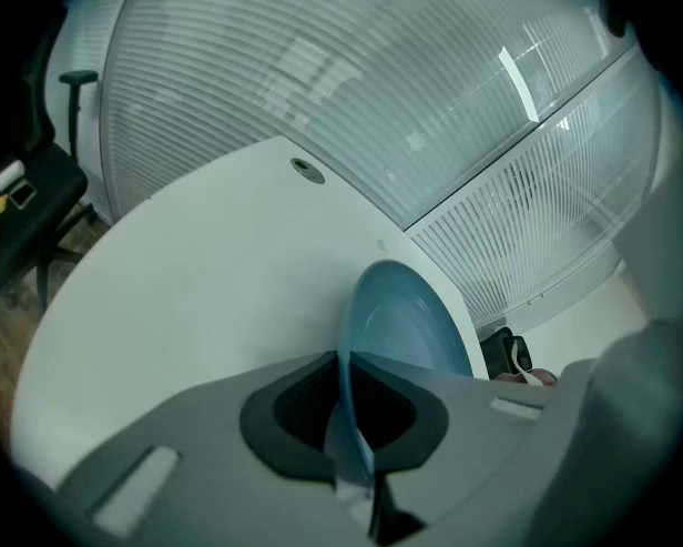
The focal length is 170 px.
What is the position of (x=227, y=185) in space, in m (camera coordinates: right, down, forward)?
(-0.105, -0.081, 0.126)

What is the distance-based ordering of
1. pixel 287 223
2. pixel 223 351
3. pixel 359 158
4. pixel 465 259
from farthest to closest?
1. pixel 465 259
2. pixel 359 158
3. pixel 287 223
4. pixel 223 351

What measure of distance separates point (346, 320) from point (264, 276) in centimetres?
6.5

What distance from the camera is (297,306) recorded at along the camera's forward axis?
12.1cm

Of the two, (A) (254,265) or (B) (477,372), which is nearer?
(A) (254,265)

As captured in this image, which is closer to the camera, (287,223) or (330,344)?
(330,344)

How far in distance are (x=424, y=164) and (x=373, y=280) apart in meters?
0.351

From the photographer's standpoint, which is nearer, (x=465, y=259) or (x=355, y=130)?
(x=355, y=130)

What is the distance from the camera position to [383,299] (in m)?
0.173

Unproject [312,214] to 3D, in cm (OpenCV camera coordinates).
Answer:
(-3.5, -7.0, 19.2)

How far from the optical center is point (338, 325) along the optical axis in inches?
5.49

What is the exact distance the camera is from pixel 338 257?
184 millimetres

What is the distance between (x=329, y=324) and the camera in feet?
0.432

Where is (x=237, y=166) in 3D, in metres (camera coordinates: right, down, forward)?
(-0.112, -0.116, 0.146)

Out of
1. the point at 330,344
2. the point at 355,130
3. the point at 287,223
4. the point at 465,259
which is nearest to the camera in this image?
the point at 330,344

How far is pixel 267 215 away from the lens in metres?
0.144

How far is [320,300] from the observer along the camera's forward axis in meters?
0.138

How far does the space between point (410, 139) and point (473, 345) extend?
0.570 meters

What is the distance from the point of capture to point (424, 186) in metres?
0.369

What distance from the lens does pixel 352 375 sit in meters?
0.090

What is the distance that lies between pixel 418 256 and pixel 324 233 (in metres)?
0.299

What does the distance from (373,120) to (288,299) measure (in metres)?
0.377

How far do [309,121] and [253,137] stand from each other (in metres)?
0.132
